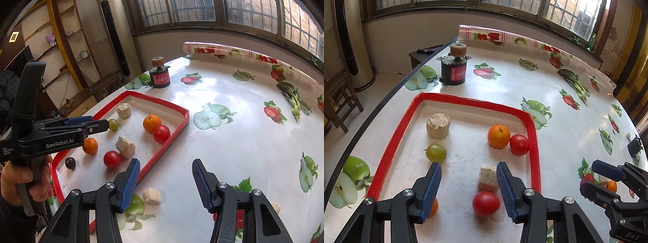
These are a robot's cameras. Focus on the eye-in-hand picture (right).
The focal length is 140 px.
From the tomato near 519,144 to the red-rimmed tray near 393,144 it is 0.179 m.
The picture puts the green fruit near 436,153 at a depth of 0.176 m.
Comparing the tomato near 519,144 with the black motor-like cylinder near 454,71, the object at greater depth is the black motor-like cylinder.
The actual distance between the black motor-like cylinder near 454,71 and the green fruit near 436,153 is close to 0.181 m.
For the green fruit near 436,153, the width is 0.028 m.
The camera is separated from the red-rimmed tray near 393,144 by 0.175 m.
